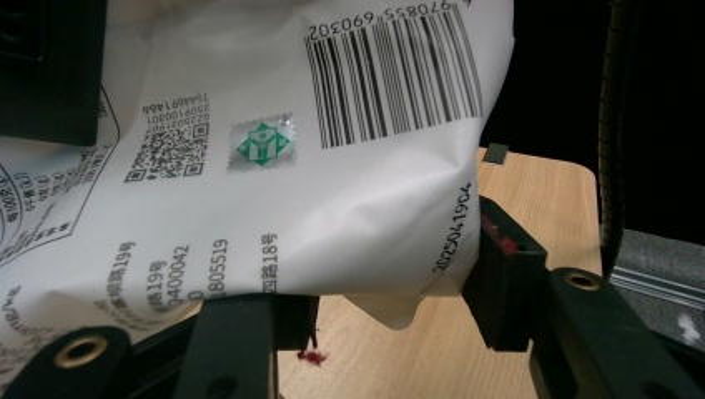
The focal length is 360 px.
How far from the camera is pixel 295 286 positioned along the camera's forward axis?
0.062 meters

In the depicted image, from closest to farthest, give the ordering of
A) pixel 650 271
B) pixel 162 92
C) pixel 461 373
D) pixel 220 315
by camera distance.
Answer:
pixel 220 315 → pixel 162 92 → pixel 461 373 → pixel 650 271

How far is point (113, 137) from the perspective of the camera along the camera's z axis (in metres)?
0.079

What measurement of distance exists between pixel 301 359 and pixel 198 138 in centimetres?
15.9

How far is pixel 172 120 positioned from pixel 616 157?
0.233 meters

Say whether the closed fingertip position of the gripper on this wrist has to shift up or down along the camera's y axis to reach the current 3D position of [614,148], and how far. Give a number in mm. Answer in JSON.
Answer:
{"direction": "up", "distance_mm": 37}

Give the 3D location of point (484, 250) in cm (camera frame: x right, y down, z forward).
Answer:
(2.8, 1.1, 7.6)

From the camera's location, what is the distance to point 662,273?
1152 millimetres

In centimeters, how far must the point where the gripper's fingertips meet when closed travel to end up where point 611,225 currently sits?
21.1

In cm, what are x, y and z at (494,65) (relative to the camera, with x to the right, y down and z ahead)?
(2.6, -2.4, 6.5)

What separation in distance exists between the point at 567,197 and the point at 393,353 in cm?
22.6

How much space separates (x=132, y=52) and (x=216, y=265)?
55 mm

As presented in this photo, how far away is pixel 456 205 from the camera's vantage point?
0.209ft

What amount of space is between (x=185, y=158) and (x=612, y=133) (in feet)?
0.741

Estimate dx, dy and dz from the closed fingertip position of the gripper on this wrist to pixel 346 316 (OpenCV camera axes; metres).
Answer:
(-0.013, 0.064, 0.107)

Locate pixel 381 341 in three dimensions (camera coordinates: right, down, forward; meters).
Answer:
(0.016, 0.081, 0.205)

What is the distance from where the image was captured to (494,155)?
39.2 centimetres

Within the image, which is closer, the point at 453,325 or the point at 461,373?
the point at 461,373

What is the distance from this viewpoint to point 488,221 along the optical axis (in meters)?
0.080

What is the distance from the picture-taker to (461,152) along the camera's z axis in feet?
0.204

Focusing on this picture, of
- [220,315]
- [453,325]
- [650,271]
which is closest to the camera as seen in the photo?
[220,315]

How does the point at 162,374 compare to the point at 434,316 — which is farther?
the point at 434,316

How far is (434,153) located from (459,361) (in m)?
0.168

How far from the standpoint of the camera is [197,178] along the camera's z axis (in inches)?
2.80

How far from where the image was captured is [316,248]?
0.197 feet

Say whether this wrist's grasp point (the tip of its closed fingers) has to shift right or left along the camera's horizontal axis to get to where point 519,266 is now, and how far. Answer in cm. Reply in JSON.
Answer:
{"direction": "right", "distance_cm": 2.2}

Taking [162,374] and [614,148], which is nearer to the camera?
[162,374]
